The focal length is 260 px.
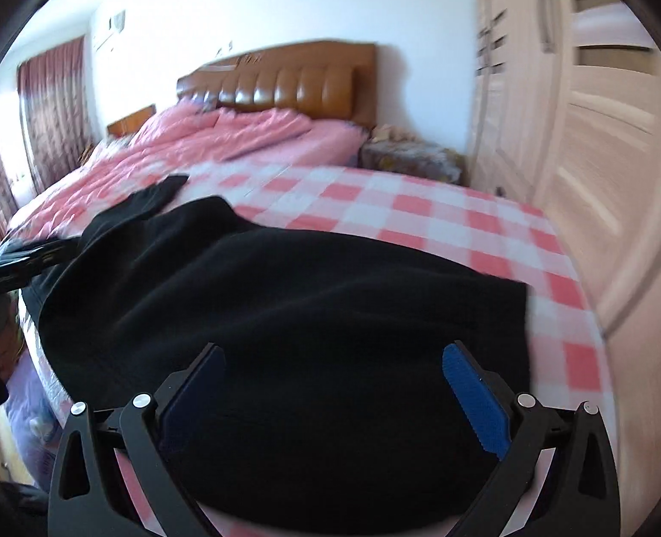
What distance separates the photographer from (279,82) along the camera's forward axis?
1426 mm

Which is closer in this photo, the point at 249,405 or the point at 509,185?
the point at 249,405

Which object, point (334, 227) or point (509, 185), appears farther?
point (509, 185)

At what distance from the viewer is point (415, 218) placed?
34.9 centimetres

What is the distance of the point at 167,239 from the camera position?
284mm

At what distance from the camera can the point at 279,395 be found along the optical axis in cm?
15.2

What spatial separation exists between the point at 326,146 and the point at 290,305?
1.06 meters

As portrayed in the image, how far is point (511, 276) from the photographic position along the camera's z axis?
257mm

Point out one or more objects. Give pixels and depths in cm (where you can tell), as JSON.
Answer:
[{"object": "pink quilt", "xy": [196, 138]}, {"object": "brown headboard", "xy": [289, 77], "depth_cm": 139.1}, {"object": "patterned cover", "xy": [410, 159], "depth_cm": 126.2}]

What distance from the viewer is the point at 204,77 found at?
62.48 inches

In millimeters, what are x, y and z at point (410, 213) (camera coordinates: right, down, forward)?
(113, -78, 357)

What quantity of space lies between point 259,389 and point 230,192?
388 mm

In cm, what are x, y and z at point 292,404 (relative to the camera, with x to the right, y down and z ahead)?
(-2.3, 8.3, 14.6)

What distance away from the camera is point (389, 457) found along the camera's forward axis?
0.394 feet

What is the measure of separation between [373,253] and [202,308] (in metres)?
0.16

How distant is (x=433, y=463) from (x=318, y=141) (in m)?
1.21

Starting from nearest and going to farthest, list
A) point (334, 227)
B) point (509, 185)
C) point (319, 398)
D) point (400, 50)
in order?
point (319, 398), point (334, 227), point (509, 185), point (400, 50)

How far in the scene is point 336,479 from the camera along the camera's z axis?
11.3cm
